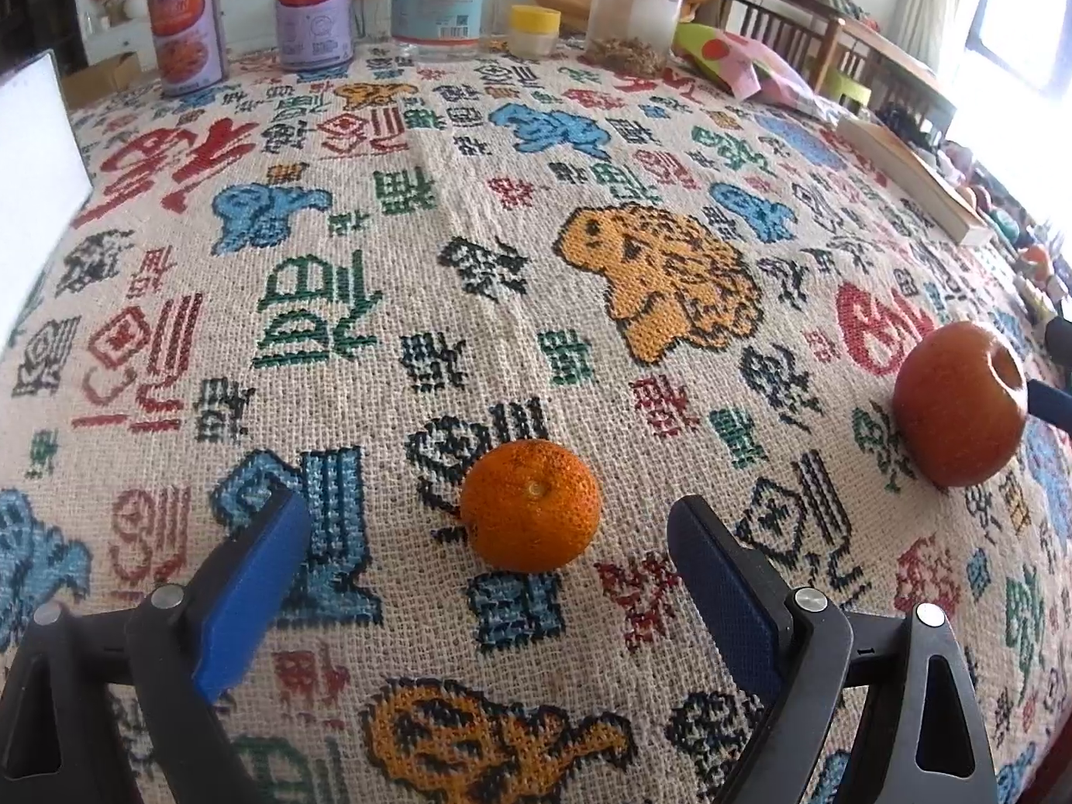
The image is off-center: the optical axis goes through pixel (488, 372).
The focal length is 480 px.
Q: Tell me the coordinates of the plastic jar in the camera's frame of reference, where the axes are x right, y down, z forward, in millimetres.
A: (135, -318, 327)
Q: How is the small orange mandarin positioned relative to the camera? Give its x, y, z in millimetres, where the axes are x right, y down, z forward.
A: (10, 29, 98)
